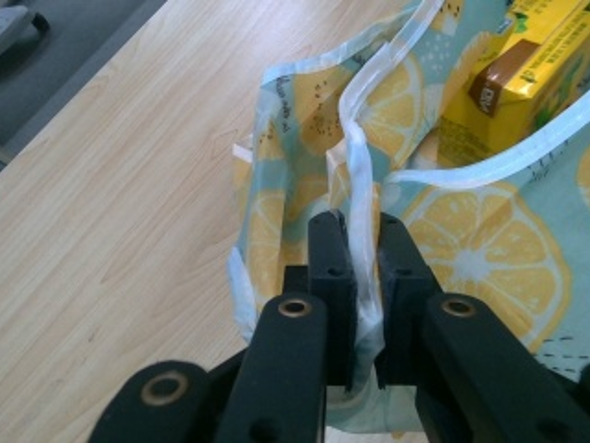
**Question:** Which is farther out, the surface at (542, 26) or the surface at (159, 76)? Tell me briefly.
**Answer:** Looks like the surface at (159, 76).

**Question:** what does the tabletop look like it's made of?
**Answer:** Light wood or wood-look laminate

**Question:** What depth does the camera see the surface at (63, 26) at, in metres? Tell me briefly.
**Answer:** 1.476 m or so.

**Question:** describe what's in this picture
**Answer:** A black two-fingered gripper is pinching the light-blue edge of a citrus-print bag on a pale wood-grain table, with a yellow carton inside the bag.

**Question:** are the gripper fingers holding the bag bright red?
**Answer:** No, they're black

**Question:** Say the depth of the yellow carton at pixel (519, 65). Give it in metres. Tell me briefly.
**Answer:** Maybe 0.156 m.

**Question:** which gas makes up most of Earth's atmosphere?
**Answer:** Nitrogen

